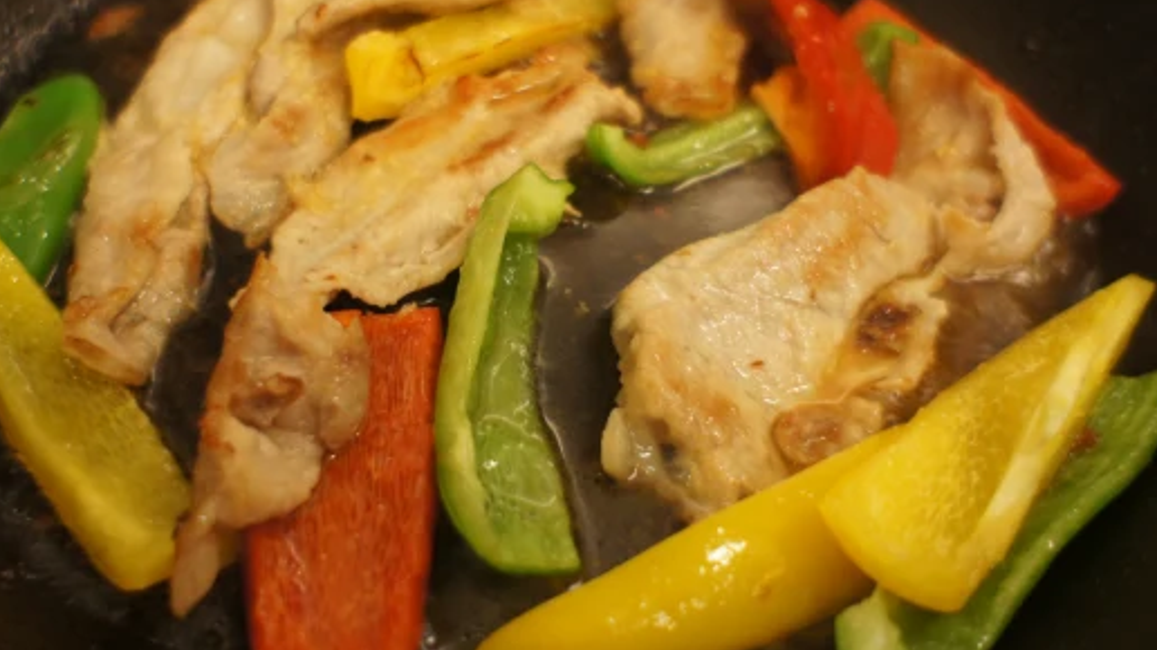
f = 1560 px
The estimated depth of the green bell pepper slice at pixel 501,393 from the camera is 10.1 inches.
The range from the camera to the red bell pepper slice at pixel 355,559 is 9.2 inches.
